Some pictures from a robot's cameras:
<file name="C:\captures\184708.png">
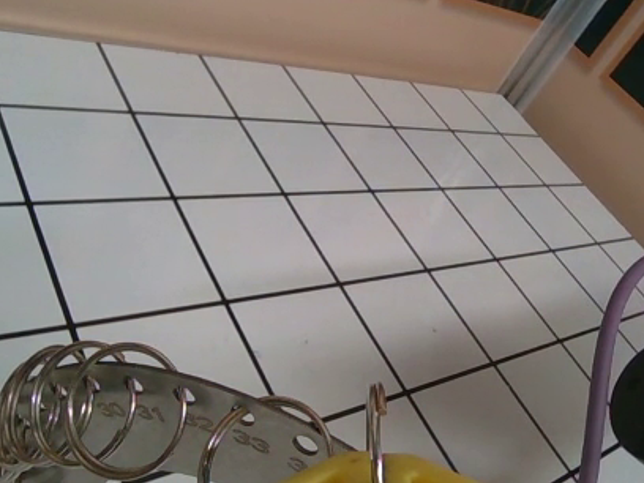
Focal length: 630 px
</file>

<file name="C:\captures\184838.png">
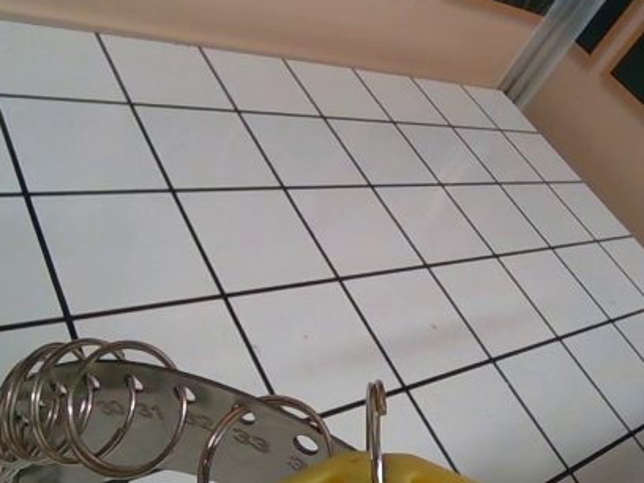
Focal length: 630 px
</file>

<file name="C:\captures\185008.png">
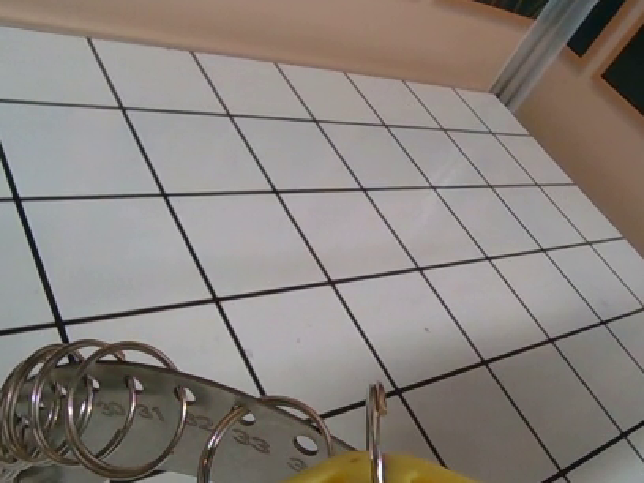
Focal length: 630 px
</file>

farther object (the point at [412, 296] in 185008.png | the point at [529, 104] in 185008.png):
point at [529, 104] in 185008.png
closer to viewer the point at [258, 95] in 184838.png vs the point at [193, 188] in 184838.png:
point at [193, 188] in 184838.png
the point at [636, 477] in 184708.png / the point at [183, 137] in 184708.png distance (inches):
18.1
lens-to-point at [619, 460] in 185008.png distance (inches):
19.0
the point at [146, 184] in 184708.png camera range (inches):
18.6
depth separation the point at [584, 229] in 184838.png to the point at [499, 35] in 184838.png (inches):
5.8
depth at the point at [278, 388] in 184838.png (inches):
15.3
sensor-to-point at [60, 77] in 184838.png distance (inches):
19.9
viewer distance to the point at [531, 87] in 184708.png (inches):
37.5
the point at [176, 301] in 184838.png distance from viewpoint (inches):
15.8
